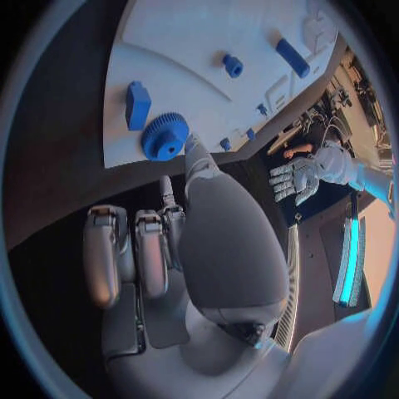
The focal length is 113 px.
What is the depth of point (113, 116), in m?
0.074
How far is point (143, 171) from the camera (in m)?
0.192
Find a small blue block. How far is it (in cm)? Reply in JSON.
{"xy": [137, 105], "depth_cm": 5.4}
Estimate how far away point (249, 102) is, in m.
0.159
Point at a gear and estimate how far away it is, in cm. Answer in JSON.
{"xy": [165, 135], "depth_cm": 11.2}
